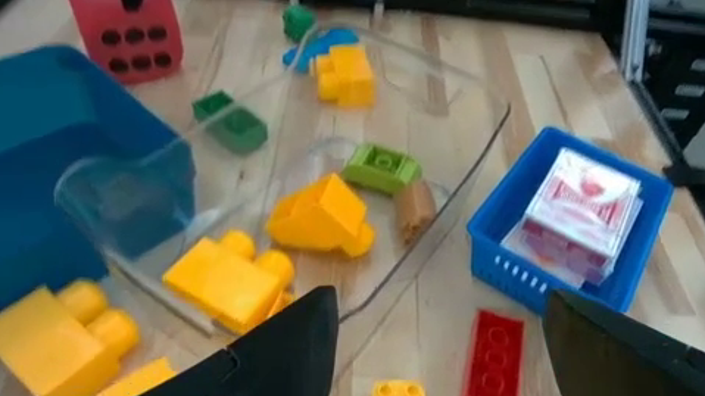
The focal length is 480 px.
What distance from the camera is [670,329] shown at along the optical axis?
328mm

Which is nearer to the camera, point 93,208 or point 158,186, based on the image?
point 93,208

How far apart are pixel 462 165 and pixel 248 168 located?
0.636ft

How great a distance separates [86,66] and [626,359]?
455mm

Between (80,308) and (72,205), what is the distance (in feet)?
0.230

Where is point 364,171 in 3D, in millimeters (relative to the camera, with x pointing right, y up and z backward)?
(11, 21, -398)

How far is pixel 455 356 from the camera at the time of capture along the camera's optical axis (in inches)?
12.28

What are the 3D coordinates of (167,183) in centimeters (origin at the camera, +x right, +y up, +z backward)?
(-12.4, 0.9, -34.0)

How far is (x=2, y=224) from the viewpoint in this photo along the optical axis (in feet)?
1.234

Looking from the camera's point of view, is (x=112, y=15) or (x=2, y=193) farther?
(x=112, y=15)

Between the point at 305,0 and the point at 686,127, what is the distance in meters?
0.612

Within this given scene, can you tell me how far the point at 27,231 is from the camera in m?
0.372

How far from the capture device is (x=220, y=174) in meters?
0.421

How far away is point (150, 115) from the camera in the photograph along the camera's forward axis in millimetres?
362

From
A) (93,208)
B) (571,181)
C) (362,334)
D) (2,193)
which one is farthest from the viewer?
(2,193)

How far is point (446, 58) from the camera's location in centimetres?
57.0

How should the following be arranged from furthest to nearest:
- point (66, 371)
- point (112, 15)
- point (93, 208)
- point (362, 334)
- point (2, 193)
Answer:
1. point (112, 15)
2. point (2, 193)
3. point (362, 334)
4. point (93, 208)
5. point (66, 371)

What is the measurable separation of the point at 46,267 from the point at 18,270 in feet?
0.049

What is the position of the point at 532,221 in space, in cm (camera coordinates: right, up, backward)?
(12.7, -1.6, -32.6)

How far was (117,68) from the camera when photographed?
0.485 metres

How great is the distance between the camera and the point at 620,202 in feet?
1.101

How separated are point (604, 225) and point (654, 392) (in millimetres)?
291

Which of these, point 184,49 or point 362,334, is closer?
point 362,334
